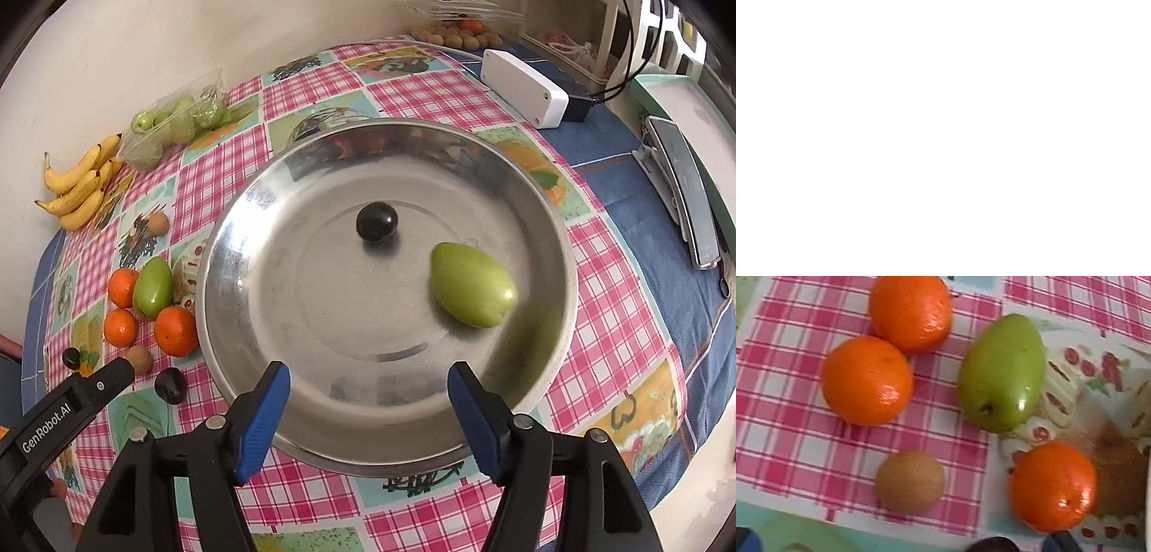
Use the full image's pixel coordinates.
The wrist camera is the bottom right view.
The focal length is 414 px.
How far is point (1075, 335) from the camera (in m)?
0.209
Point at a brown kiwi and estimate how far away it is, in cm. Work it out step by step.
Position in the image: (910, 480)
Opposite edges: (874, 483), (946, 483)
Size in pixels = 946 - 874 = 72 px
Physical size ≈ 2.8 cm
Distance from the camera = focal length × physical size / size in pixels = 414 × 2.8 / 72 = 16.1 cm
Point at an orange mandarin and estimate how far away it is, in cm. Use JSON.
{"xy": [1053, 486], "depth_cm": 14.9}
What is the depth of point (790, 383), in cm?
18.5
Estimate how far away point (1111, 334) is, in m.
0.214
